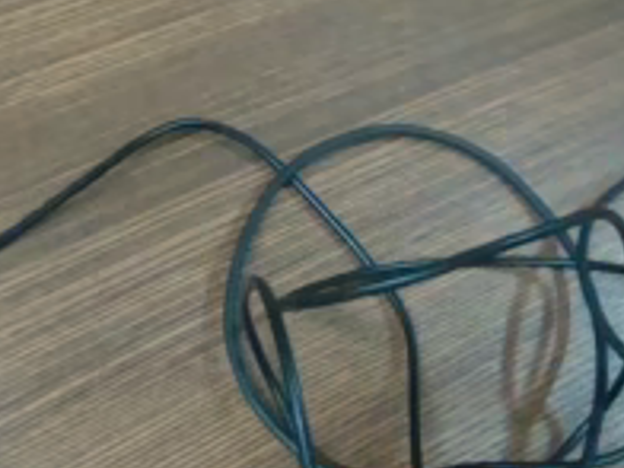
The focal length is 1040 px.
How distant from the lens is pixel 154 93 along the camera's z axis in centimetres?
37.5

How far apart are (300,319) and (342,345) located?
0.054 ft

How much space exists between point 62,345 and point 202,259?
0.181ft

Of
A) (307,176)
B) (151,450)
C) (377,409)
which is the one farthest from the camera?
(307,176)

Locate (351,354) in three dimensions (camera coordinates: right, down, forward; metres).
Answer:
(0.013, 0.041, 0.351)

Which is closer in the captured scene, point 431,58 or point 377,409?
point 377,409

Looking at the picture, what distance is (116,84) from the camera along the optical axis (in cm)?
37.3

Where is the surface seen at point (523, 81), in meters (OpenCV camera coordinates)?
(0.085, -0.061, 0.416)

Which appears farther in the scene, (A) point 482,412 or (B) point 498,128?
(B) point 498,128

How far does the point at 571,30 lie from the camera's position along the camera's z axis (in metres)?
0.432

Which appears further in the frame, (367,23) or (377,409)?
(367,23)

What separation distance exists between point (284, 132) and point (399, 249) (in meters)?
0.061

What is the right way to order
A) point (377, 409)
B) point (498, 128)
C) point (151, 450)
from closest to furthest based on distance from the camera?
point (151, 450), point (377, 409), point (498, 128)

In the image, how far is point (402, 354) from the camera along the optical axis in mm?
356

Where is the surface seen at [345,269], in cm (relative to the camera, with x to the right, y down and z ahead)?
(1.2, 1.2, 36.4)

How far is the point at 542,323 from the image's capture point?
1.223ft

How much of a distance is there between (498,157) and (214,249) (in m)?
0.118

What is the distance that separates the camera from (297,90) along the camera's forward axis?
15.34 inches

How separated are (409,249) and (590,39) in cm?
13.3

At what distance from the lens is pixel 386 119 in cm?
39.3

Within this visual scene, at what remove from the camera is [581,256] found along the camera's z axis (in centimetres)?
38.8

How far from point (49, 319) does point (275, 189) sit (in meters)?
0.091

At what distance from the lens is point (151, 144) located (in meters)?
0.366
